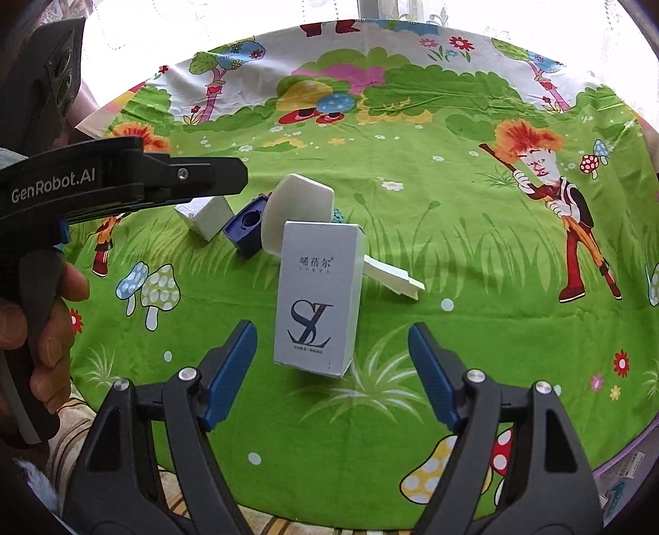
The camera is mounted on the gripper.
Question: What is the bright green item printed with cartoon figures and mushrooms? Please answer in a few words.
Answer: A printed cloth

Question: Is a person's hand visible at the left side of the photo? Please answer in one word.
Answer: Yes

Question: The surface at 402,105 and the surface at 300,321: distance, in centimetres?
Answer: 32.2

Question: Between the tall white box at pixel 317,298 and the green cloth at pixel 452,255, which is at greater depth?
Answer: green cloth

Question: how far apart the tall white box at pixel 317,298 and the green cloth at pixel 452,255
Measure in centimetres.
Answer: 11.8

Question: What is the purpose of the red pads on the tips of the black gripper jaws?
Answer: The pads are blue, not red; their purpose is not shown.

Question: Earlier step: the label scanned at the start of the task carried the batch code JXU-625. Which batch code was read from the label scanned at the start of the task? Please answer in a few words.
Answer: JXU-625

